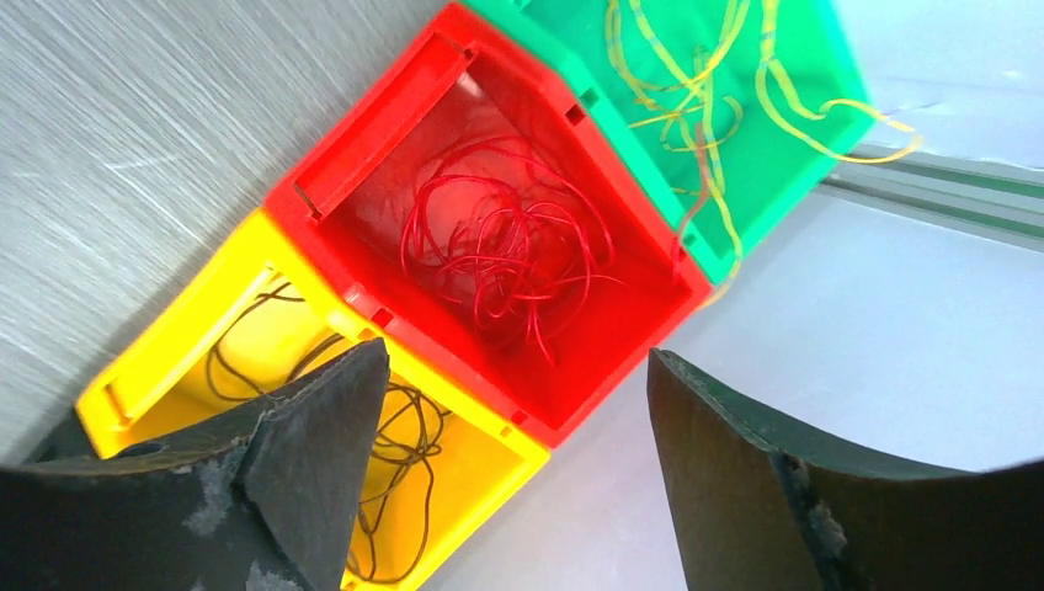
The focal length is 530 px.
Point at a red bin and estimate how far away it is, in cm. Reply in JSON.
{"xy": [497, 79], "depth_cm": 23.4}
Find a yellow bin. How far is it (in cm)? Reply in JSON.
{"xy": [255, 323], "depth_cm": 27.3}
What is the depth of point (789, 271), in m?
0.37
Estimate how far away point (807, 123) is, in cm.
27.8
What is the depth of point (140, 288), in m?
0.25
